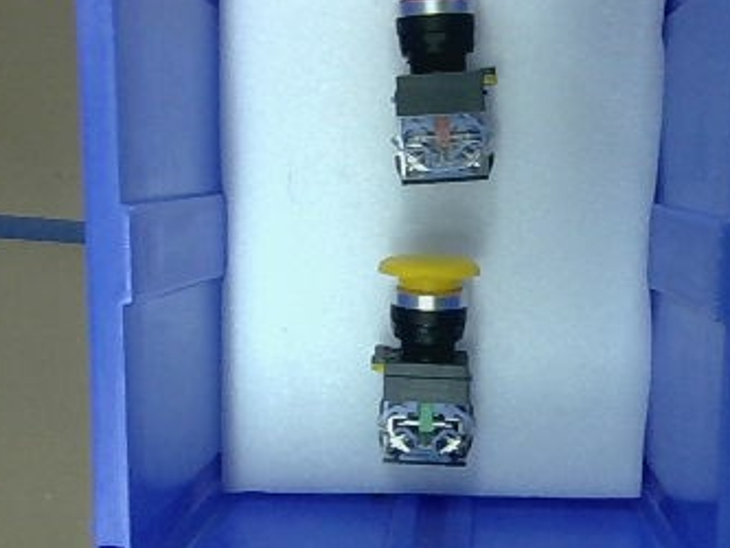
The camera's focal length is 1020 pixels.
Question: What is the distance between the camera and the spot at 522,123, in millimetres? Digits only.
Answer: 396

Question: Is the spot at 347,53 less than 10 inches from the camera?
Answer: no

